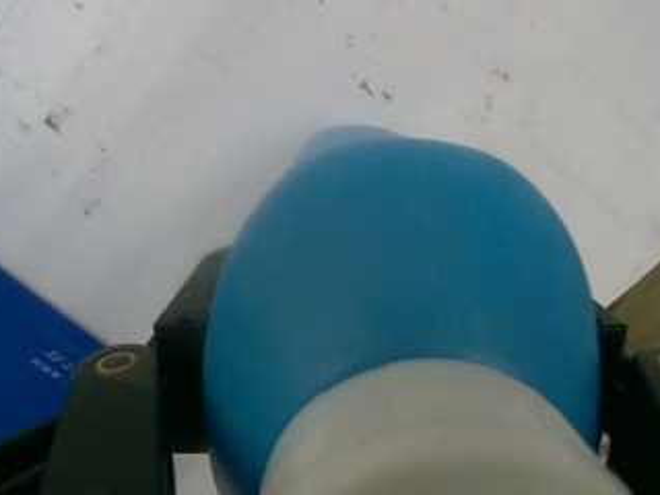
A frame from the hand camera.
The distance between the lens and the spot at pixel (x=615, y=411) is 7.6 cm.
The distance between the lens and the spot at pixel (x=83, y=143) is 22.2 cm.
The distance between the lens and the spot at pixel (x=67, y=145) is 22.2 cm.
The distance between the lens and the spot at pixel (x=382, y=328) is 6.4 cm.
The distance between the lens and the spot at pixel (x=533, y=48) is 21.7 cm.
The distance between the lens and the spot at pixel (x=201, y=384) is 7.9 cm.
